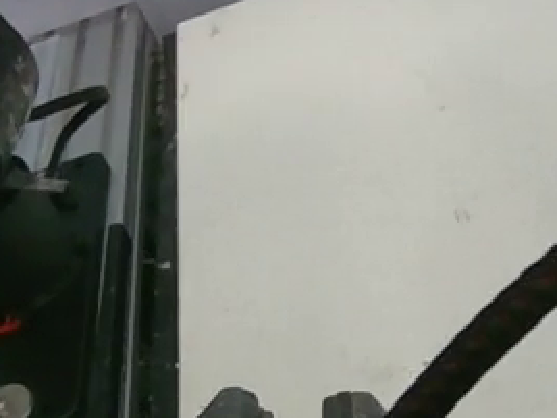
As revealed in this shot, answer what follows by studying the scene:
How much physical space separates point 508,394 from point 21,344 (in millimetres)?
228

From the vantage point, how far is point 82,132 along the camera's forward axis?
575mm

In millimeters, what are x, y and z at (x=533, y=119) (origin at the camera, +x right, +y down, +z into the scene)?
(125, -43, 445)

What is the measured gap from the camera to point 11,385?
40.7 centimetres

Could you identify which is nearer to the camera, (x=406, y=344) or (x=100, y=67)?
(x=406, y=344)

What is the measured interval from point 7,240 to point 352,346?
16.6 centimetres

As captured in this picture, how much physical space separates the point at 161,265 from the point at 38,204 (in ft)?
0.222

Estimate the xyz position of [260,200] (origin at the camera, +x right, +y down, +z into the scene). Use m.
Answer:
(-0.009, -0.003, 0.468)

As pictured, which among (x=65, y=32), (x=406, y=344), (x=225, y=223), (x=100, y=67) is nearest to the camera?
(x=406, y=344)

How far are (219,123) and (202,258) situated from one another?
11.6 cm

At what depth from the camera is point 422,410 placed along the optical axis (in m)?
0.094

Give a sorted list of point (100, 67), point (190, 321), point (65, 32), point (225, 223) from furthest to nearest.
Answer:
1. point (65, 32)
2. point (100, 67)
3. point (225, 223)
4. point (190, 321)

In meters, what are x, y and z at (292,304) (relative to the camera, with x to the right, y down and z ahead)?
(0.006, 0.043, 0.403)

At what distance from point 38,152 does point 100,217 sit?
10.0 centimetres

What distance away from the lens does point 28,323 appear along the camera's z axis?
1.431 feet

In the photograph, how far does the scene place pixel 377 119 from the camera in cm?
48.8

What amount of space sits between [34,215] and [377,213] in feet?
0.527

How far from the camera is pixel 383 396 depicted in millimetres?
347

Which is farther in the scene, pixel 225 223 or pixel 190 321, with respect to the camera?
pixel 225 223

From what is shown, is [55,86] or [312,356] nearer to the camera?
[312,356]

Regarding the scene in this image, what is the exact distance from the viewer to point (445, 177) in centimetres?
43.3

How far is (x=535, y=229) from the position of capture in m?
0.388

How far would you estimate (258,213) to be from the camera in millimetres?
461
